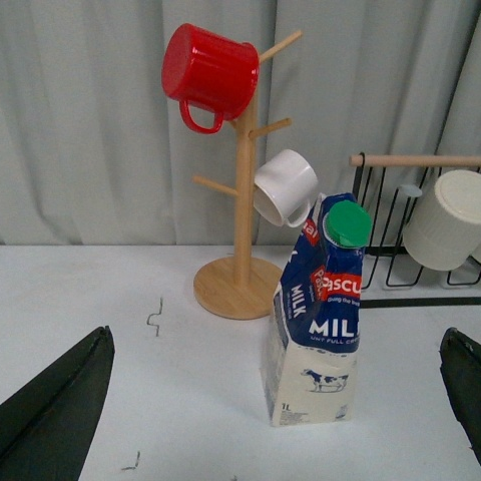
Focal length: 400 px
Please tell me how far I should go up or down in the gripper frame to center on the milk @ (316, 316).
Down: 4.6 inches.
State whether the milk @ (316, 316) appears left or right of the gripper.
Right.
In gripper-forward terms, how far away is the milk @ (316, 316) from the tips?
About 5.8 inches.
